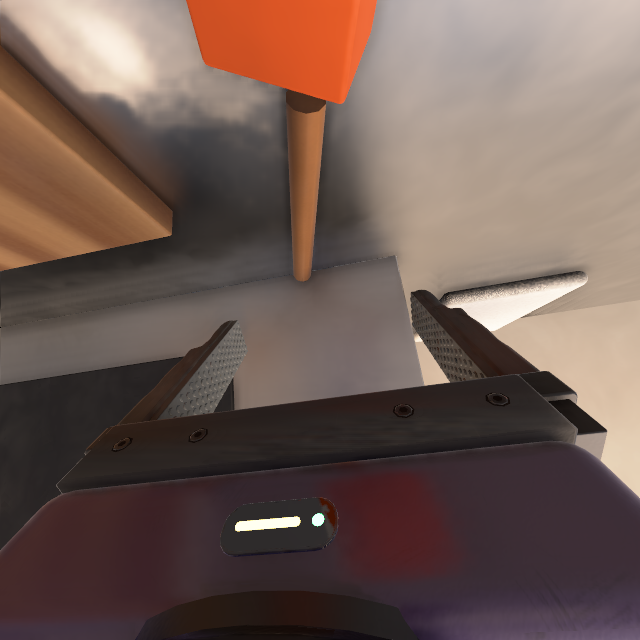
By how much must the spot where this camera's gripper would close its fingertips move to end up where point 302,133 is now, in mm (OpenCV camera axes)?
(-12, -96, -41)

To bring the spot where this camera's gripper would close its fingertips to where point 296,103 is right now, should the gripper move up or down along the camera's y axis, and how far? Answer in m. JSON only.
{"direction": "up", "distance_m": 0.105}

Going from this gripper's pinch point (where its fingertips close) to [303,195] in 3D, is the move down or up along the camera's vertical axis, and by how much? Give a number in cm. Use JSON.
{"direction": "up", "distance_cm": 8.3}

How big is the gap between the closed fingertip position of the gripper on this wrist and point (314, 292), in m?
0.15

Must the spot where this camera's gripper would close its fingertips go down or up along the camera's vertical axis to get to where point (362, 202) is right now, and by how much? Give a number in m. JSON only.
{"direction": "up", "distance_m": 0.097}

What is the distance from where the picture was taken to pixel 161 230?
19.9 centimetres

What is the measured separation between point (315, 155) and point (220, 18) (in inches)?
3.18

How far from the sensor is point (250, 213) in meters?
0.23

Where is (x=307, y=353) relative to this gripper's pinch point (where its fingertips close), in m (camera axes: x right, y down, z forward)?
(-0.017, 0.034, 0.125)

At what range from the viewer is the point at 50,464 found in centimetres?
31.8

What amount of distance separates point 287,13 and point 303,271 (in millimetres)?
218

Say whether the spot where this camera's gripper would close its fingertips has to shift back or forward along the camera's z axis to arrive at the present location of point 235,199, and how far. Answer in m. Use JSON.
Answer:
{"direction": "forward", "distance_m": 0.024}

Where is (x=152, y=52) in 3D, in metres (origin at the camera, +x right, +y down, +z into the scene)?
(-0.071, -0.113, 0.121)

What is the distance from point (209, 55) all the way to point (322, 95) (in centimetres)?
3.9

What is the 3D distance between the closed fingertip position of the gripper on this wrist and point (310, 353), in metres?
0.13

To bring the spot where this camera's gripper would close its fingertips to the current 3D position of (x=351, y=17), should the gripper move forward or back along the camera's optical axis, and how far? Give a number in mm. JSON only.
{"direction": "back", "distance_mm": 112}

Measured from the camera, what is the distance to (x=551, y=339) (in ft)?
5.70

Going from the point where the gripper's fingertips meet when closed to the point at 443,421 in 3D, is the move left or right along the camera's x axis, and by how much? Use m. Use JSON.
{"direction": "right", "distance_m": 0.023}

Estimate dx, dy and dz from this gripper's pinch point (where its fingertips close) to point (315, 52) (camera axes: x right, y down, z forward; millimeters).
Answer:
(-4, -80, -102)

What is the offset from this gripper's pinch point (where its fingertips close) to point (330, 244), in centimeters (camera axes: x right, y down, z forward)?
(0.7, -7.8, 10.1)
